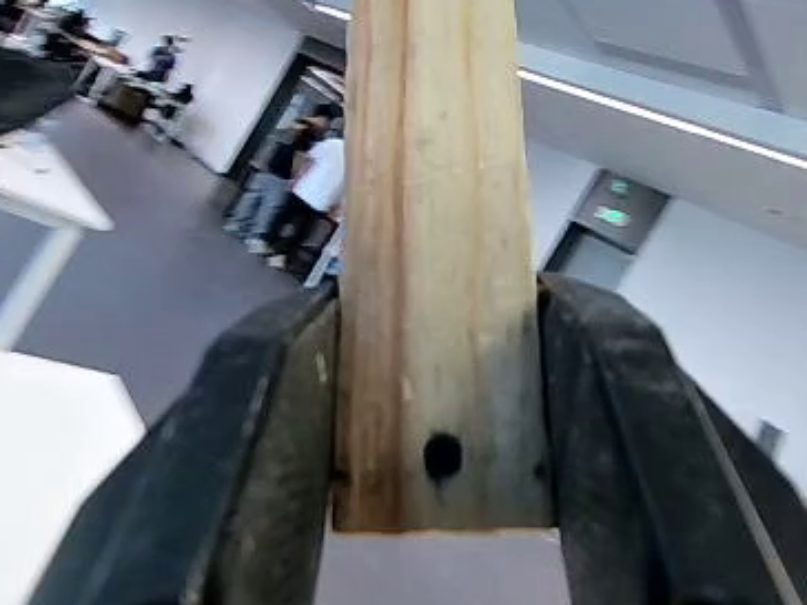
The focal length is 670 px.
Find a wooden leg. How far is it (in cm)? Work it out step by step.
Position in the image: (424, 58)
Edges: (346, 126), (524, 126)
Size in the image = 524 - 346 = 178 px
Real size: about 2.7 cm
Distance from the camera = focal length * real size / size in the image = 670 * 2.7 / 178 = 10.2 cm
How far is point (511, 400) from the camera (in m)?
0.087
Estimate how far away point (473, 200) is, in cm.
9.6
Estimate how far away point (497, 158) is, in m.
0.098
